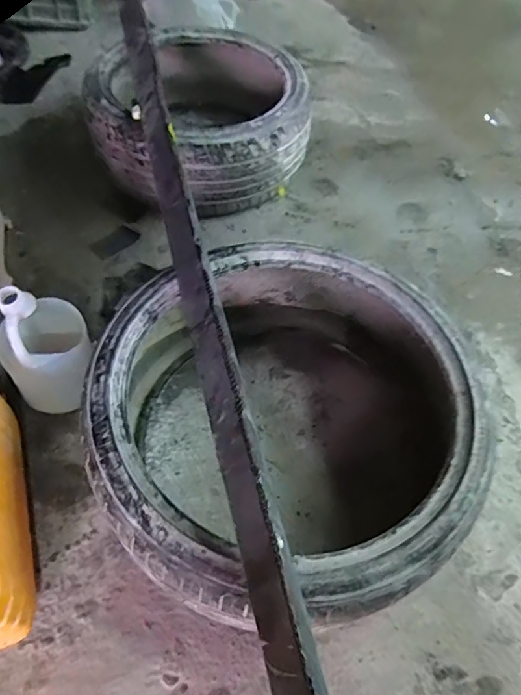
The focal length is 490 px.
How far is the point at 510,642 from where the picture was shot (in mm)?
789

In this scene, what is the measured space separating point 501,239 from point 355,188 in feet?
1.361

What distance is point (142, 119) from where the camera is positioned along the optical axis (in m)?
1.068

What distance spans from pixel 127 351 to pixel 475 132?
1.379 meters

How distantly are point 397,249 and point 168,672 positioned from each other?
1.038 meters

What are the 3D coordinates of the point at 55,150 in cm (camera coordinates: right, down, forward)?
(-55.5, -53.4, 134.0)

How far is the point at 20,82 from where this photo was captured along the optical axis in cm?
153.7

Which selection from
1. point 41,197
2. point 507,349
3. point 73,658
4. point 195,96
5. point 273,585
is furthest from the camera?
point 195,96

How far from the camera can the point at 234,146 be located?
1142mm

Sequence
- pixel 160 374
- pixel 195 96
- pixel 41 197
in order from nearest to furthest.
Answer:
pixel 160 374 < pixel 41 197 < pixel 195 96

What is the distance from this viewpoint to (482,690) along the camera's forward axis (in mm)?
753

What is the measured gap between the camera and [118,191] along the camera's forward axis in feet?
4.131

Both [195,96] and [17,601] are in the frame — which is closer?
[17,601]

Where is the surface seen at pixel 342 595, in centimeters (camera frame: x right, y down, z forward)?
(9.9, 30.1, 59.8)

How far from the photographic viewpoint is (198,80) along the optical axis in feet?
4.901

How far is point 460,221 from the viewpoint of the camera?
4.424ft

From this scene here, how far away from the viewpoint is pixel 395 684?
747mm

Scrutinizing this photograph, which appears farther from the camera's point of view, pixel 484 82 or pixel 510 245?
pixel 484 82

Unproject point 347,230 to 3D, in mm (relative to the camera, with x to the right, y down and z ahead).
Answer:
(231, -313, 1318)

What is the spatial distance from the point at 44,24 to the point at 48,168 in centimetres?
75.2

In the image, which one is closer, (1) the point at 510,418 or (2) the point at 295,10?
(1) the point at 510,418

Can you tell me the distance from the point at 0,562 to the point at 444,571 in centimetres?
68.6

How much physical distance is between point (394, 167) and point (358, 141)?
15.4cm
